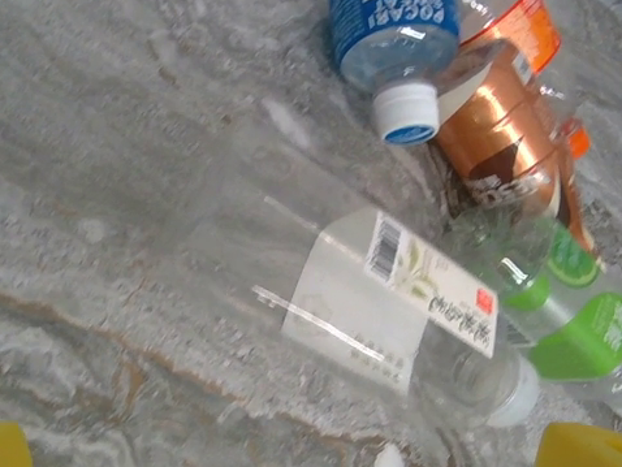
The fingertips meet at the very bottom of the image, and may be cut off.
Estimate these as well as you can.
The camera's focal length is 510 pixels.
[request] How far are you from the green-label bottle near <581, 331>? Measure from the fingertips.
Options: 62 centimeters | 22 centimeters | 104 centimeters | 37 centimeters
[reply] 22 centimeters
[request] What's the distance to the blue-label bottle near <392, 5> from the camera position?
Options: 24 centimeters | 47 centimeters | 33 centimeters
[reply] 24 centimeters
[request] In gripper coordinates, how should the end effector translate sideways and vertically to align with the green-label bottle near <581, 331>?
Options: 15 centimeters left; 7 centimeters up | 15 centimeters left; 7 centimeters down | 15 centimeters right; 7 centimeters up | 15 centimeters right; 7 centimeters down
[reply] 15 centimeters right; 7 centimeters down
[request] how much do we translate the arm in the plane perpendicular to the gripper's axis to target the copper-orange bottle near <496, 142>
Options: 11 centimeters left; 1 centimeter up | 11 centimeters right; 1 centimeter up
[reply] 11 centimeters right; 1 centimeter up
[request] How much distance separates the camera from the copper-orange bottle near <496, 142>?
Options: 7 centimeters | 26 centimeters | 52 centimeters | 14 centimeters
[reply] 26 centimeters
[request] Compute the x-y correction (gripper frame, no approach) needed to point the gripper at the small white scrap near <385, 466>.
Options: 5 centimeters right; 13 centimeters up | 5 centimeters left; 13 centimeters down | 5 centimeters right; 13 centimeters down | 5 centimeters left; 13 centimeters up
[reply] 5 centimeters right; 13 centimeters down
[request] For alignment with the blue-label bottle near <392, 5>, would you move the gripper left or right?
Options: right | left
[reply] right
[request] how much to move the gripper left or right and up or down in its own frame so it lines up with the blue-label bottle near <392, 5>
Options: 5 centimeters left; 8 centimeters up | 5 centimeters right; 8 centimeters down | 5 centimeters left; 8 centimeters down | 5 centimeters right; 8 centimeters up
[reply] 5 centimeters right; 8 centimeters up
